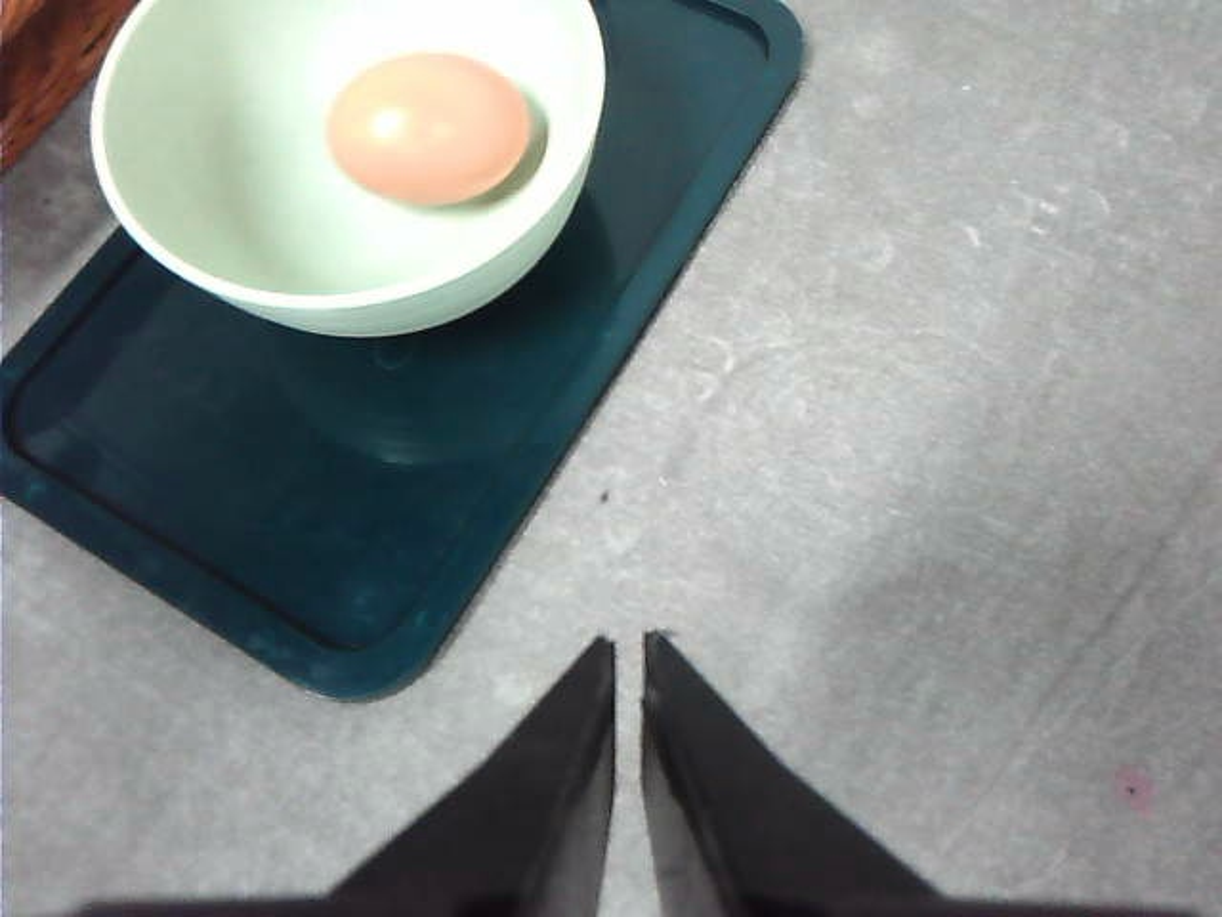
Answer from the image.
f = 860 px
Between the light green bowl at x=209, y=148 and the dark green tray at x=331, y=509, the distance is 11 cm.
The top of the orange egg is 4 cm above the table.
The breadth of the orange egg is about 6 cm.
